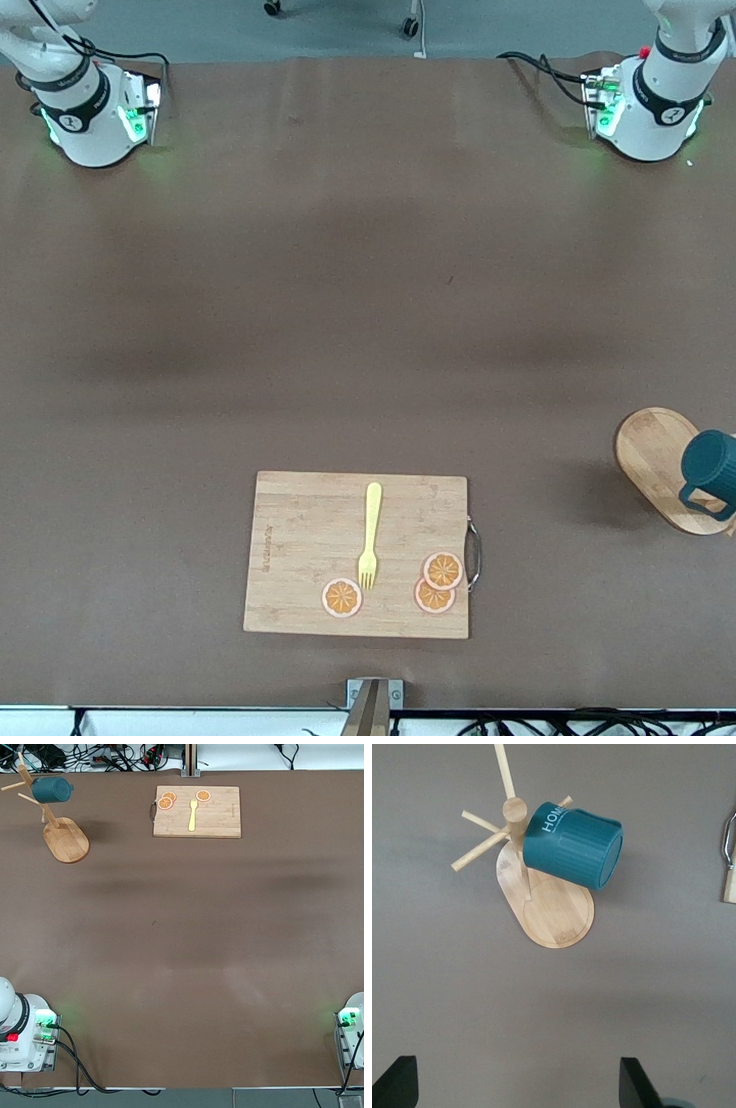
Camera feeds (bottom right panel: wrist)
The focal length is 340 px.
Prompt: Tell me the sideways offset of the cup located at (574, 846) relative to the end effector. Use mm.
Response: 47 millimetres to the right

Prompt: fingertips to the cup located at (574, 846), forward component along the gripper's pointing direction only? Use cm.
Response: ~22.4 centimetres

